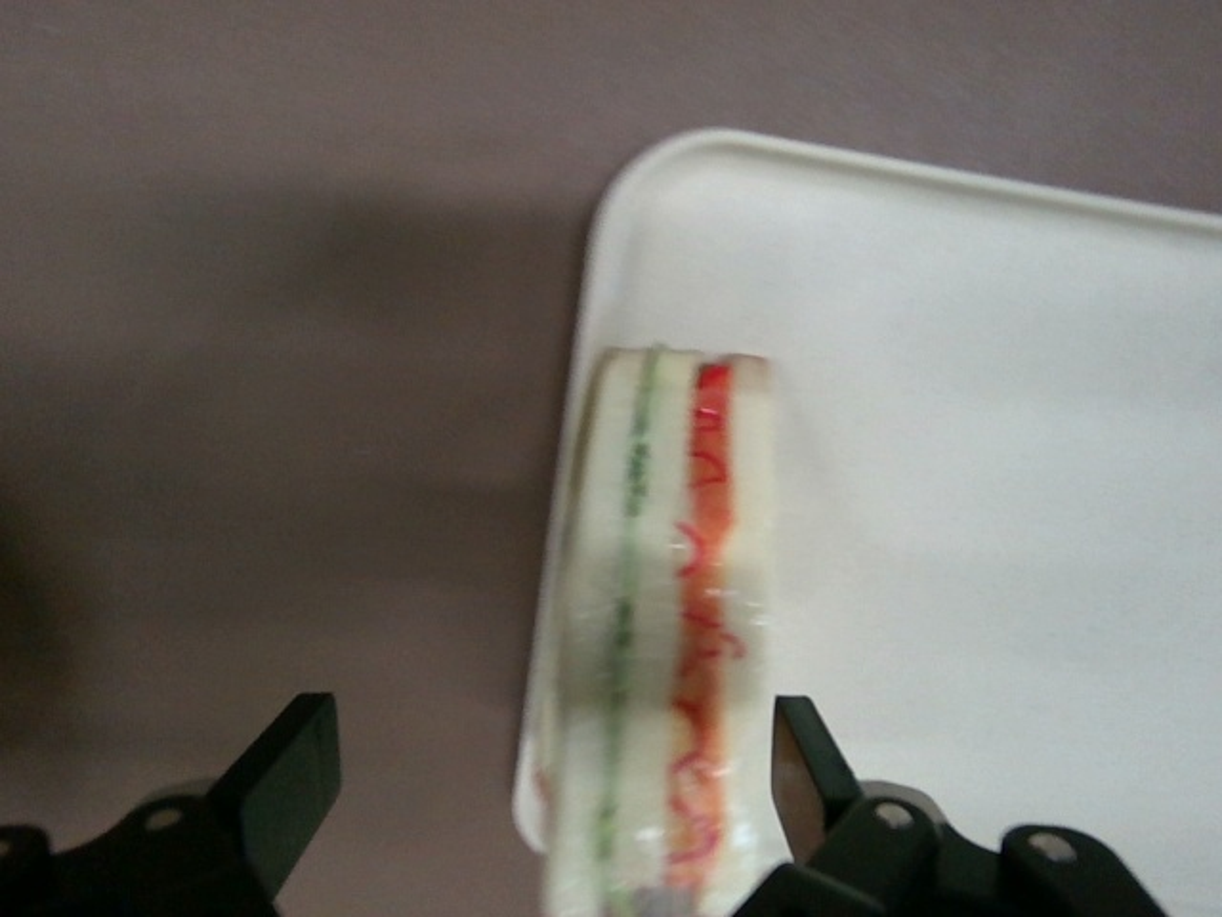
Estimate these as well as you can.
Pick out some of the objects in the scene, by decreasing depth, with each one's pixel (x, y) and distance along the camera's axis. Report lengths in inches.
- white plastic tray: [999, 434]; 8.9 in
- wrapped sandwich: [652, 768]; 6.5 in

